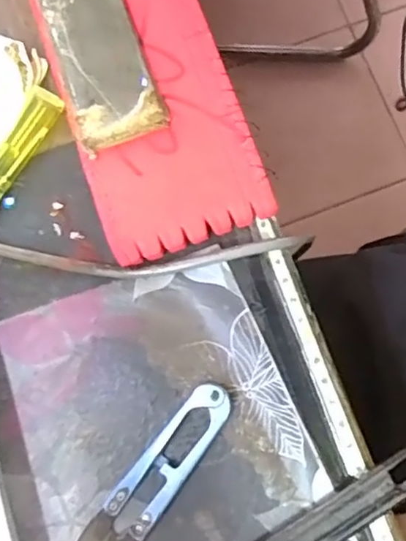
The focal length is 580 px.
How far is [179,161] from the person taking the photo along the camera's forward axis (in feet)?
0.925

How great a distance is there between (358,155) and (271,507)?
0.819 m

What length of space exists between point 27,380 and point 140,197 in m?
0.099

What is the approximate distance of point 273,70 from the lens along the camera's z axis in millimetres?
985

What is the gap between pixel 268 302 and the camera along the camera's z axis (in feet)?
0.923

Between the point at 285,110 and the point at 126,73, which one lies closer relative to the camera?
the point at 126,73

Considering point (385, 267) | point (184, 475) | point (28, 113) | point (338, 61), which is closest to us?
point (184, 475)

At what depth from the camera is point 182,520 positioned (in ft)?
0.893

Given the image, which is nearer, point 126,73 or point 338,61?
point 126,73

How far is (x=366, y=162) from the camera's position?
0.987 meters

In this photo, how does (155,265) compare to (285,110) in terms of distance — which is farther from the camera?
(285,110)

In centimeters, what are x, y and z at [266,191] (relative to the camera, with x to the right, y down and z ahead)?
(3.1, -3.8, 27.7)

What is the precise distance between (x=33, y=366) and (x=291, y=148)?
2.601 feet

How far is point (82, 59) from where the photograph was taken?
0.289m

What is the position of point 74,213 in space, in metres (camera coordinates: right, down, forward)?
(-0.062, -0.029, 0.293)

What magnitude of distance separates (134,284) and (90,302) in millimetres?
22

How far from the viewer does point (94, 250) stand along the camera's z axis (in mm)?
289

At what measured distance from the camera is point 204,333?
0.282 m

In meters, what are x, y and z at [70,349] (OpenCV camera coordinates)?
(-0.060, 0.035, 0.286)

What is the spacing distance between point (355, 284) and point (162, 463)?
18.2cm

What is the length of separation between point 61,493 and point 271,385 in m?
0.104

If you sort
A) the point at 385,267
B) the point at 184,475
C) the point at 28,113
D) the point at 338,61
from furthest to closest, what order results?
the point at 338,61, the point at 385,267, the point at 28,113, the point at 184,475

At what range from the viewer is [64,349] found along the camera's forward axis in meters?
0.287
